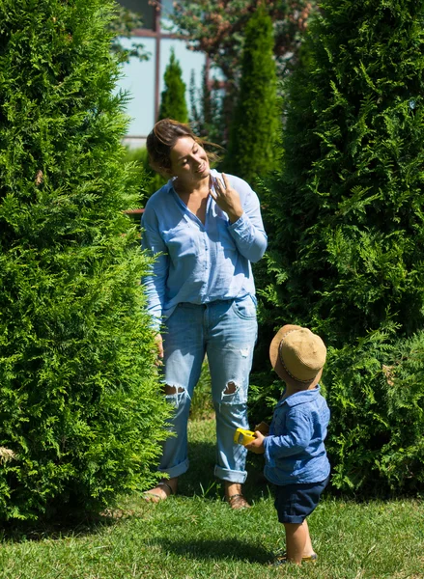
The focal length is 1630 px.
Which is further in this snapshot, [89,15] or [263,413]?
[263,413]

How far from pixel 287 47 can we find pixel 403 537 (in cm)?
2711

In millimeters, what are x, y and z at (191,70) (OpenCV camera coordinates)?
(-460, -4966, 37094)

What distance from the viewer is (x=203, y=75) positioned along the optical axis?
121 ft

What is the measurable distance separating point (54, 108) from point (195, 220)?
1452mm

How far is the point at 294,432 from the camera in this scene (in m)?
6.74

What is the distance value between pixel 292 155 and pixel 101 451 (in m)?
2.56

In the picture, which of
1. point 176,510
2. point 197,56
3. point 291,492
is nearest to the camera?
point 291,492

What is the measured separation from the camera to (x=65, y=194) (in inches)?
302

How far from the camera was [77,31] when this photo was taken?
25.0 ft

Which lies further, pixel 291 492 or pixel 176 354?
pixel 176 354

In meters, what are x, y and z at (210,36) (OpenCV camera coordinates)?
(-0.04, -5.24, 33.78)

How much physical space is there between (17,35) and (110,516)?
104 inches

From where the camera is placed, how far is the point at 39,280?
7.45 metres

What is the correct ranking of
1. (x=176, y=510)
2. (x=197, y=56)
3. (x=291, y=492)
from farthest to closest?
(x=197, y=56) > (x=176, y=510) > (x=291, y=492)

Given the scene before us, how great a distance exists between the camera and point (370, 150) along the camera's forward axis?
351 inches

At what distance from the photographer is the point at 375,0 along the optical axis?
8930mm

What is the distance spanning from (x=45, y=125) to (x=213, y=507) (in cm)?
252

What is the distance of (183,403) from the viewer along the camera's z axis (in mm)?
9156

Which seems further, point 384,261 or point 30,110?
point 384,261

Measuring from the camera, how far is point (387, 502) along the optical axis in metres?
9.14

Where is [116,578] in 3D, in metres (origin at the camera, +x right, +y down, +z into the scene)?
(-0.40, 1.21, 6.84)

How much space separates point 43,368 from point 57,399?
0.17 m
